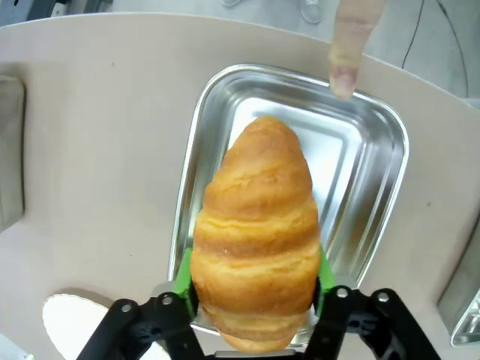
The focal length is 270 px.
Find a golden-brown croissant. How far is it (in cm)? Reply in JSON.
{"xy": [256, 240], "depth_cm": 10.2}
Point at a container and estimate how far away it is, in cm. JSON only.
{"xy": [375, 188], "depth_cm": 16.8}
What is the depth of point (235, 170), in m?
0.11
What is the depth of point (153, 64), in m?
0.19
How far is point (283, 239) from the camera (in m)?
0.10
